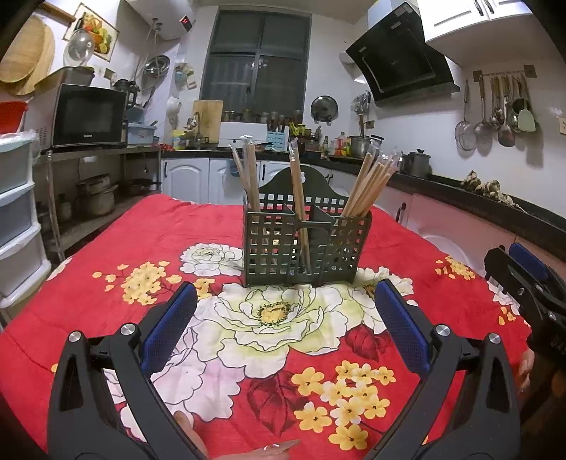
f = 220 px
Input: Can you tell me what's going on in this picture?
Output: A gripper reaches over a kitchen table spread with a red floral cloth, where a dark green basket holds bundles of chopsticks.
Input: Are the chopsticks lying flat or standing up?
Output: They are standing up, leaning at slight angles in the basket.
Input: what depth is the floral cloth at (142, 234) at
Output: Around 0.381 meters.
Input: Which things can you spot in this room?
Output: Basket, chopsticks, tablecloth, microwave, hanging utensils, pots, drawers
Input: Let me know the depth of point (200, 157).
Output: Around 1.585 meters.
